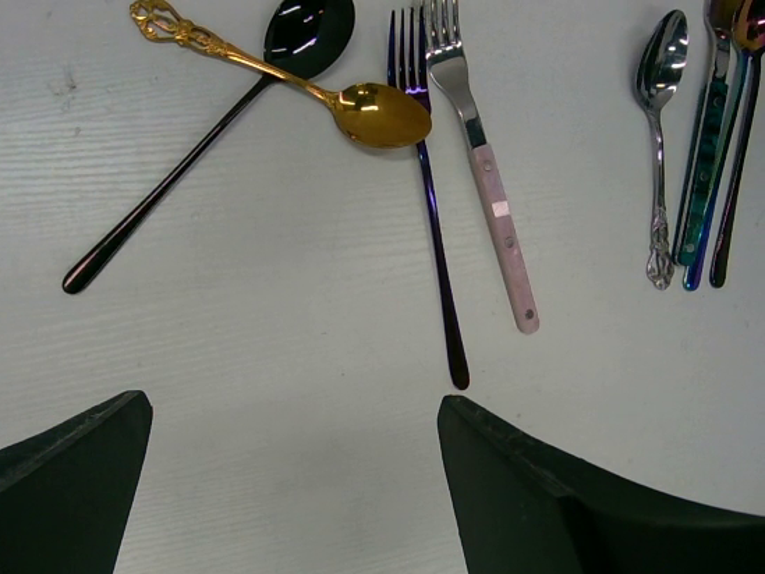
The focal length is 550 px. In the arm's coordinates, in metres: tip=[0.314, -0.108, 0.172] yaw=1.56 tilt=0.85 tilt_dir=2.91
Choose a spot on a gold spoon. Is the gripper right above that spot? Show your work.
Gold spoon: at (379, 117)
Where the gripper would land: (236, 358)
Offset right in the image ≈ 0.074 m
Offset up in the image ≈ 0.128 m
Image right, in the arm's axes = (cos(yaw), sin(yaw)) = (cos(1.56), sin(1.56)) = (0.011, 1.000)
Image up, in the arm's axes = (-sin(yaw), cos(yaw)) = (-1.000, 0.011)
Move = offset right · image right + offset up · image up = 0.074 · (0.011, 1.000) + 0.128 · (-1.000, 0.011) = (-0.127, 0.075) m
New position = tip + move = (0.314, -0.108) + (-0.127, 0.075) = (0.187, -0.033) m
Distance to move = √((-0.127)² + 0.075²) = 0.147 m
Lined up (within 0.02 m)? 0.147 ≥ 0.02, so no
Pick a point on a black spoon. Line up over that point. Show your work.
Black spoon: at (308, 34)
Where the gripper would land: (236, 358)
Offset right in the image ≈ 0.034 m
Offset up in the image ≈ 0.166 m
Image right, in the arm's axes = (cos(yaw), sin(yaw)) = (cos(1.56), sin(1.56)) = (0.011, 1.000)
Image up, in the arm's axes = (-sin(yaw), cos(yaw)) = (-1.000, 0.011)
Move = offset right · image right + offset up · image up = 0.034 · (0.011, 1.000) + 0.166 · (-1.000, 0.011) = (-0.166, 0.036) m
New position = tip + move = (0.314, -0.108) + (-0.166, 0.036) = (0.148, -0.072) m
Distance to move = √((-0.166)² + 0.036²) = 0.170 m
Lined up to begin with (within 0.02 m)? 0.170 ≥ 0.02, so no
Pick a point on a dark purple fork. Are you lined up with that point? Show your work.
Dark purple fork: at (417, 84)
Where the gripper would land: (236, 358)
Offset right in the image ≈ 0.099 m
Offset up in the image ≈ 0.152 m
Image right, in the arm's axes = (cos(yaw), sin(yaw)) = (cos(1.56), sin(1.56)) = (0.011, 1.000)
Image up, in the arm's axes = (-sin(yaw), cos(yaw)) = (-1.000, 0.011)
Move = offset right · image right + offset up · image up = 0.099 · (0.011, 1.000) + 0.152 · (-1.000, 0.011) = (-0.151, 0.101) m
New position = tip + move = (0.314, -0.108) + (-0.151, 0.101) = (0.163, -0.007) m
Distance to move = √((-0.151)² + 0.101²) = 0.182 m
Lined up (within 0.02 m)? 0.182 ≥ 0.02, so no
